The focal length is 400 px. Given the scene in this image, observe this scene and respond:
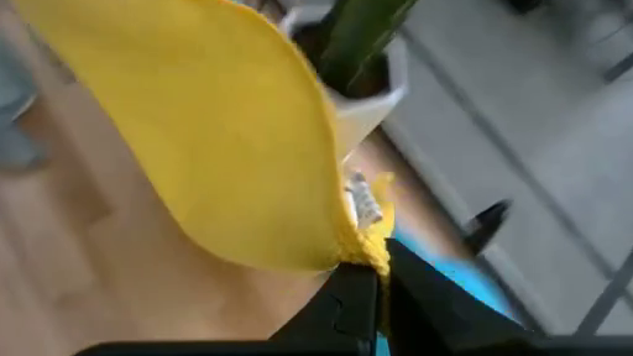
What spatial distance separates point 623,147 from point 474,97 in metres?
1.102

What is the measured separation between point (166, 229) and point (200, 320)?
0.099m

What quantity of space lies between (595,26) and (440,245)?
3.282 m

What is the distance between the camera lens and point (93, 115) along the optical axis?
1.482 feet

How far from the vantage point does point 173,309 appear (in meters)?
0.385

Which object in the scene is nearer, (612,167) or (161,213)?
(161,213)

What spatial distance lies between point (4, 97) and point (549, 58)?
114.14 inches

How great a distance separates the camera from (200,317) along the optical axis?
1.274 feet

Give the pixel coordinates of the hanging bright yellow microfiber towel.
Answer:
[212, 150]

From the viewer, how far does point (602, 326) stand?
66.17 inches

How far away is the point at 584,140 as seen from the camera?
225.7 cm

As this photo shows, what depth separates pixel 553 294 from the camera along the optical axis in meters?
1.686

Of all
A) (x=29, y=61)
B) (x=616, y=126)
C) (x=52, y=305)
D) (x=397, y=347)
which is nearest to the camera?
(x=397, y=347)

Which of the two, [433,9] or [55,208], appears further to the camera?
[433,9]

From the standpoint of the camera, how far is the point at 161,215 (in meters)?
0.423

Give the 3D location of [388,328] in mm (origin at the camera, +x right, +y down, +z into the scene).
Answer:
(16, 33, 87)

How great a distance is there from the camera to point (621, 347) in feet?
0.107

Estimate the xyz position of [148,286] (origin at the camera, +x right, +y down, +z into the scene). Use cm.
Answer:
(-15.9, 10.3, 38.8)
